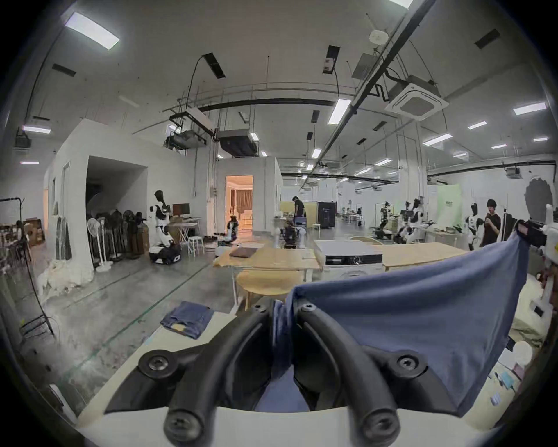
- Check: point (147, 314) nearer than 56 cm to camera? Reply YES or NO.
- NO
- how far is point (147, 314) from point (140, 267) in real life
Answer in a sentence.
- I get 175 cm.
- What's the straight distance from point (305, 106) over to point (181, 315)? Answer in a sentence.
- They're about 706 cm apart.
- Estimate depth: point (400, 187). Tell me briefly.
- Estimated at 550 cm.
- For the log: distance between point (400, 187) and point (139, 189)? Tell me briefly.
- About 905 cm apart.
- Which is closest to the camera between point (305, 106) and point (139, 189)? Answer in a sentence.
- That would be point (139, 189).
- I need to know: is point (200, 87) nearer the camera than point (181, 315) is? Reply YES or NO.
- NO
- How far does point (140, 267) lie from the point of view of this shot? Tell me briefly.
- 257 cm or so.
